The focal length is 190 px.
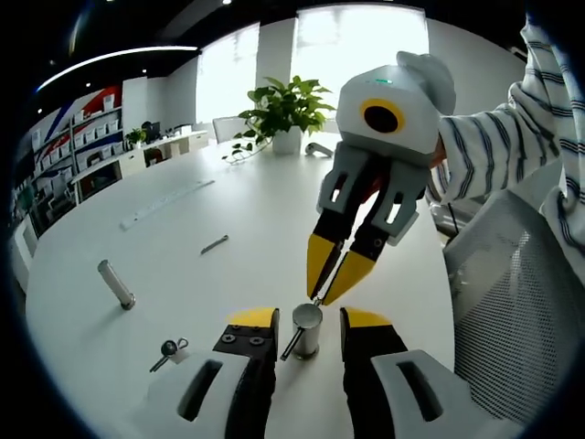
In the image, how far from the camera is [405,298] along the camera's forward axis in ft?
0.654

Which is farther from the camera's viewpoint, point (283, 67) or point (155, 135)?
point (155, 135)

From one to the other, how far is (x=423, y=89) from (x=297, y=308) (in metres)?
0.167

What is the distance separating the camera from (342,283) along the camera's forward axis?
0.432ft

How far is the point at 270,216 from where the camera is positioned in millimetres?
348

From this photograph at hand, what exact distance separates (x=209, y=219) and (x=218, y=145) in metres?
0.965

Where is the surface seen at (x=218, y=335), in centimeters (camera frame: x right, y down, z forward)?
(-8.5, 10.9, 15.2)

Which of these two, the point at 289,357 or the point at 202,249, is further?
the point at 202,249

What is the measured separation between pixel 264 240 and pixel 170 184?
1.446 ft

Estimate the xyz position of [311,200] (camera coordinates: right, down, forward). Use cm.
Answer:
(1.1, -5.0, 41.2)

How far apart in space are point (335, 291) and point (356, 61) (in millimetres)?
2683

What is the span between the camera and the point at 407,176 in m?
0.135

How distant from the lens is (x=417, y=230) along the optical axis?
13.07 inches

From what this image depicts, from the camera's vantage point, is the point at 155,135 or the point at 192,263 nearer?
the point at 192,263

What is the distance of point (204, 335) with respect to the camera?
0.148 metres

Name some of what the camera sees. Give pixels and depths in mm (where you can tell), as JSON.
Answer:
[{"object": "short silver metal pin", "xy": [308, 332], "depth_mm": 109}, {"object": "thin cotter pin", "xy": [290, 347]}, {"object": "white desk", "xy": [229, 210], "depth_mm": 357}]

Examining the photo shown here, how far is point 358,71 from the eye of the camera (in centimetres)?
178.9

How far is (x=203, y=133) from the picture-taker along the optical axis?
2622 millimetres
